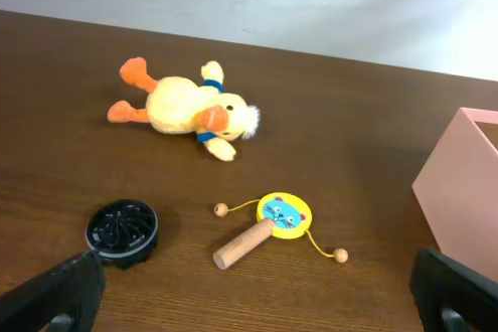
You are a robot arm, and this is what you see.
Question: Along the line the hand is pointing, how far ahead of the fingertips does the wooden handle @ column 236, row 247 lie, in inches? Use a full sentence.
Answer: Looking down the gripper's axis, the fingertips are behind the wooden handle @ column 236, row 247 by 4.8 in.

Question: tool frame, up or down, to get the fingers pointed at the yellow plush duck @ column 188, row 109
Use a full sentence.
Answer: In the gripper's frame, the vertical direction toward the yellow plush duck @ column 188, row 109 is down.

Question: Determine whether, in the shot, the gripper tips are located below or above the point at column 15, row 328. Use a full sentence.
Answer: The gripper tips appear above the point at column 15, row 328 in the shot.

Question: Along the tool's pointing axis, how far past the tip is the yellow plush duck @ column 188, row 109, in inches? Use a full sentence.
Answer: The approach-axis offset between the TCP and the yellow plush duck @ column 188, row 109 is 9.9 in.

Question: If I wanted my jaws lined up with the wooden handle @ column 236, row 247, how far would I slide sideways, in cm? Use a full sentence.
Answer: The lateral offset of the wooden handle @ column 236, row 247 from the gripper fingertips is 1.7 cm left.

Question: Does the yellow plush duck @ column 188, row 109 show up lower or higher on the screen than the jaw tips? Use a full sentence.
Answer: The yellow plush duck @ column 188, row 109 is higher in the frame.

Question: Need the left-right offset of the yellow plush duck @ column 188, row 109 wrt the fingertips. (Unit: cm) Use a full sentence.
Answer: The side offset from the fingertips to the yellow plush duck @ column 188, row 109 works out to 7.3 cm left.

